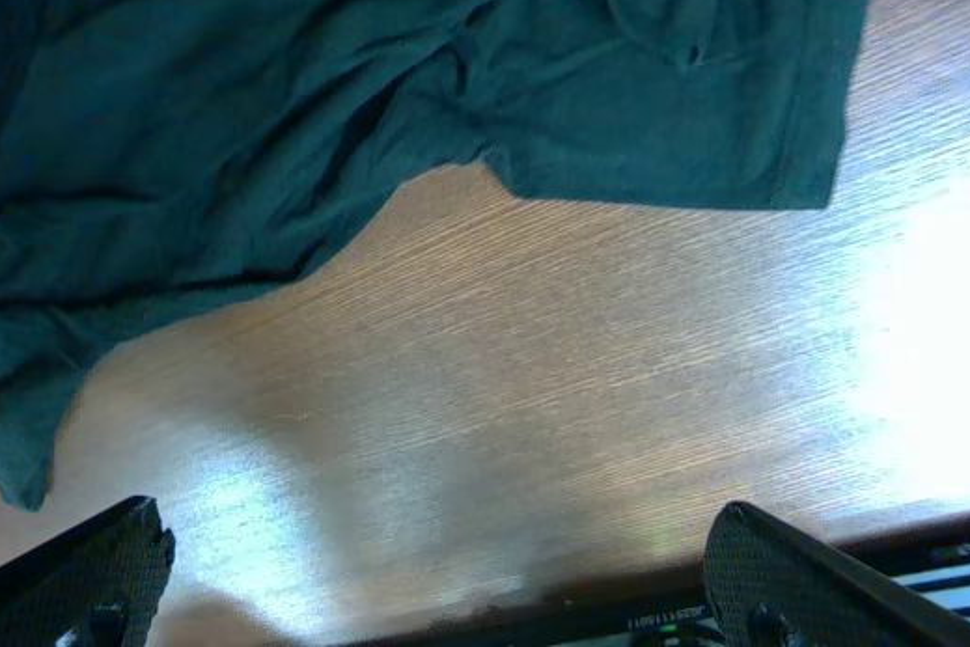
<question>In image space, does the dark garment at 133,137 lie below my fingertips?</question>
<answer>No.</answer>
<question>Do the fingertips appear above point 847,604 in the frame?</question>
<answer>Yes.</answer>
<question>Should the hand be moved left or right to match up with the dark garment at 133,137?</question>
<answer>It's left for the dark garment at 133,137.</answer>
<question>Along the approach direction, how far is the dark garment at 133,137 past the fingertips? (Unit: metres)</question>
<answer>0.262 metres.</answer>
